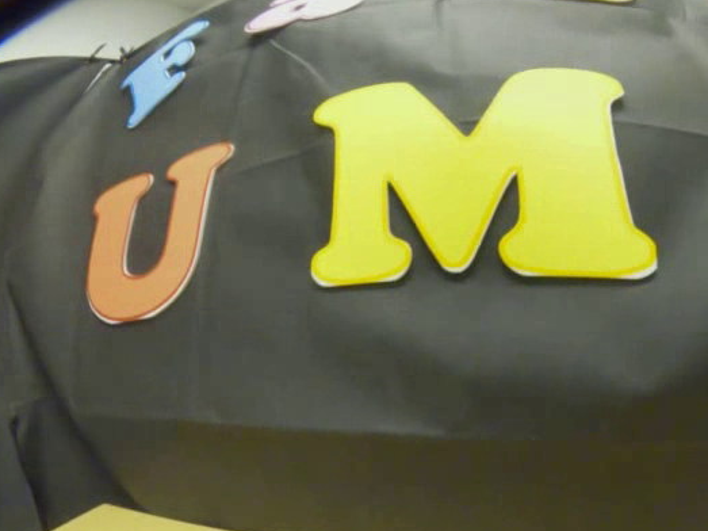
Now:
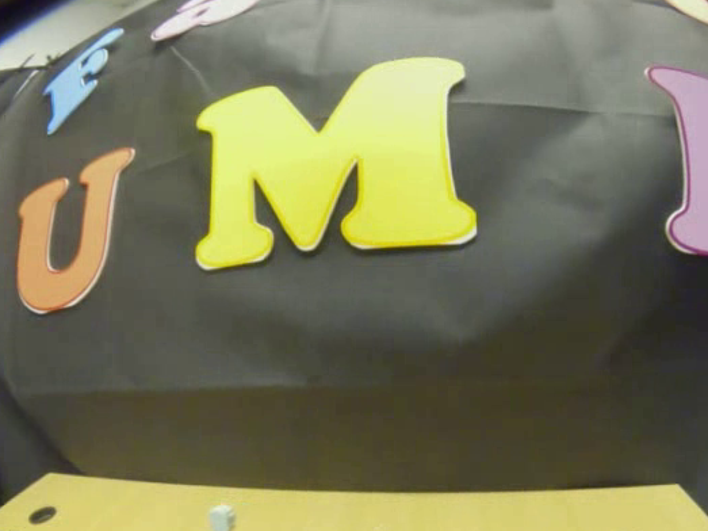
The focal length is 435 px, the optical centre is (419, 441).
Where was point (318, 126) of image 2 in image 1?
[466, 130]
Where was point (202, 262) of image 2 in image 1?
[318, 276]
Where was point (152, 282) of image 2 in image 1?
[250, 297]
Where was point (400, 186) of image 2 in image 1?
[568, 205]
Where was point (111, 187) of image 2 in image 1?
[205, 186]
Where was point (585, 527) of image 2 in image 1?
out of view
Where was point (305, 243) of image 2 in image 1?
[453, 263]
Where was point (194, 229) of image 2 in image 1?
[308, 238]
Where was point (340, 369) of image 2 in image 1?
[490, 417]
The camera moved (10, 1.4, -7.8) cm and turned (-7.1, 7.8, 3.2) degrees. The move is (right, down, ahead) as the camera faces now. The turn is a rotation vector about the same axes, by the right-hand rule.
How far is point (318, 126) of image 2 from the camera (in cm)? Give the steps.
Same point in image 1: (466, 130)
Lens distortion: too large to triangulate
Depth by eye ≈ 37.2 cm
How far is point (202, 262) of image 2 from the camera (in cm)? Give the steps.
Same point in image 1: (318, 276)
Lens distortion: too large to triangulate
Depth by eye ≈ 45.5 cm
